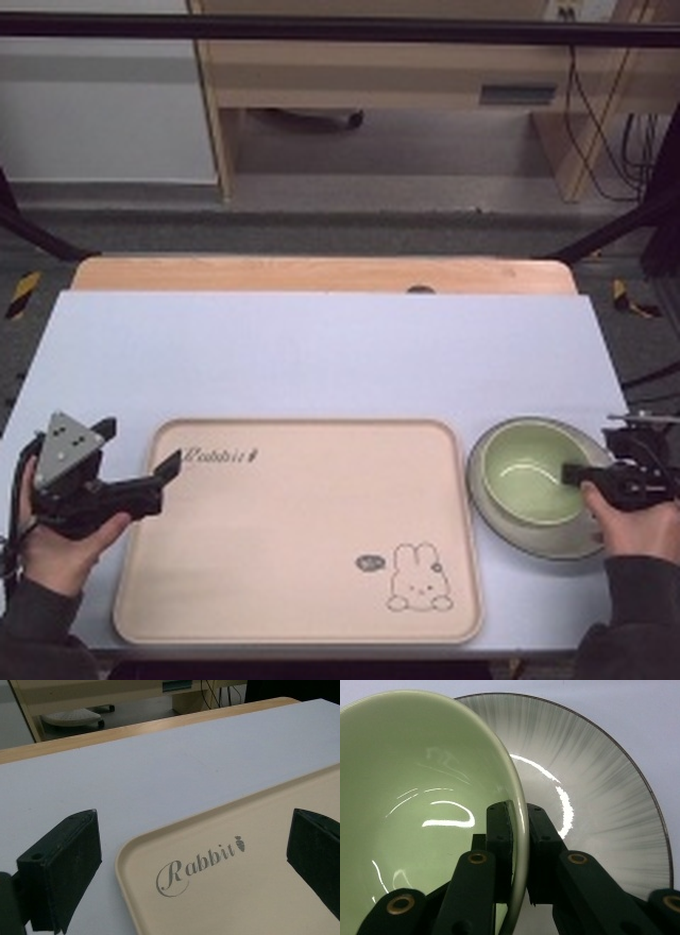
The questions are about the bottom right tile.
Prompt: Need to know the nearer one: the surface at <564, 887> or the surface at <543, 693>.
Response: surface at <564, 887>

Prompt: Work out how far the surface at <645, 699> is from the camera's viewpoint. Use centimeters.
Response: 14.5

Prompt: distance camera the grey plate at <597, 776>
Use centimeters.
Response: 12.3

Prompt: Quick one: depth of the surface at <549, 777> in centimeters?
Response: 14.2

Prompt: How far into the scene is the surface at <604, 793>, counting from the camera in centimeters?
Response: 12.3

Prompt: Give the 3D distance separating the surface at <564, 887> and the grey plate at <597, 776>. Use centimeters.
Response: 7.5

